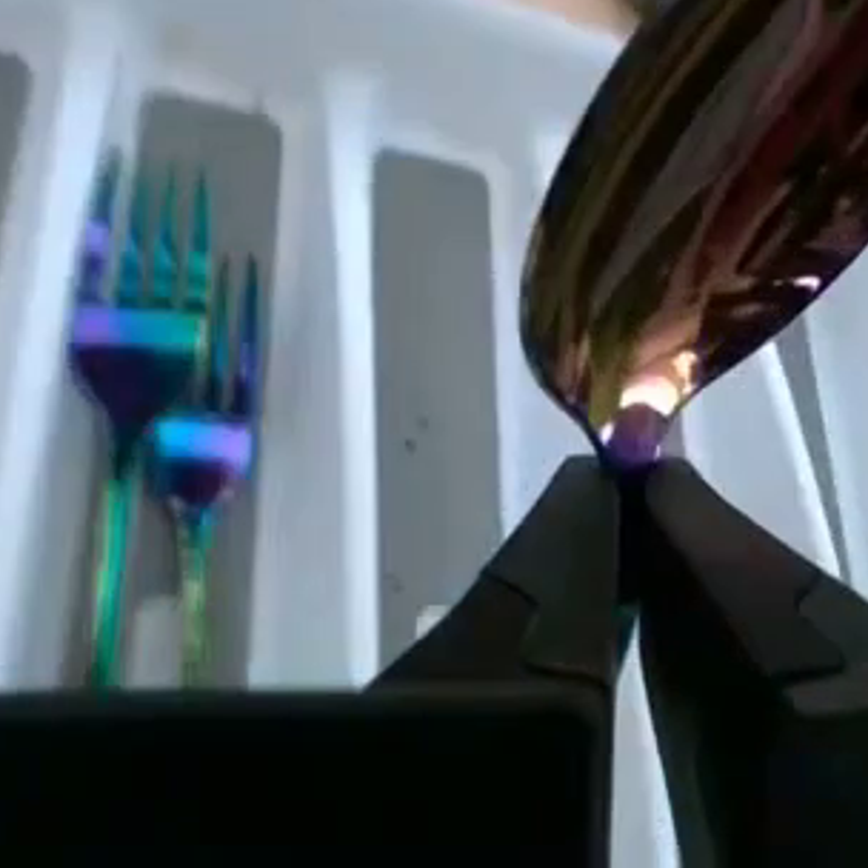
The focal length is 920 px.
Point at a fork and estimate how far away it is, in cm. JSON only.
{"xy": [198, 438], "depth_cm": 18.3}
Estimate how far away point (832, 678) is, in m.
0.059
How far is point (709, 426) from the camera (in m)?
0.267
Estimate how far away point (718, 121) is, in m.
0.089
